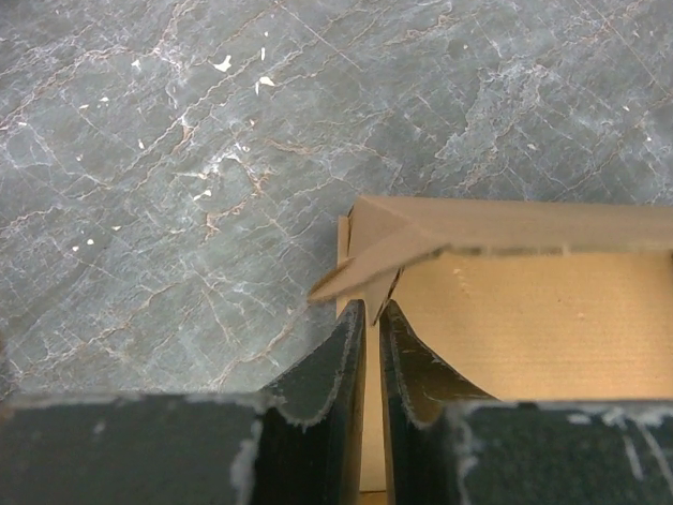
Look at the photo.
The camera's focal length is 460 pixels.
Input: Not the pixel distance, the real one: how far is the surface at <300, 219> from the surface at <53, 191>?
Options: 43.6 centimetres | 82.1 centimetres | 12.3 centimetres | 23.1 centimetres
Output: 12.3 centimetres
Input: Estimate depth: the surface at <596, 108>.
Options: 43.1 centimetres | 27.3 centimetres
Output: 27.3 centimetres
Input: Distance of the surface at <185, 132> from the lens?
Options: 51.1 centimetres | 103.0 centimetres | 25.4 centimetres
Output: 25.4 centimetres
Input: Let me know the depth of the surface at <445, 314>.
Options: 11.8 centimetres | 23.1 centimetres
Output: 23.1 centimetres
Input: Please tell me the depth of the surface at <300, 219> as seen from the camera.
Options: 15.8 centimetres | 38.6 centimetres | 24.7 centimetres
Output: 24.7 centimetres
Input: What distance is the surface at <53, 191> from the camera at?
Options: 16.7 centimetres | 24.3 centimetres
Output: 24.3 centimetres
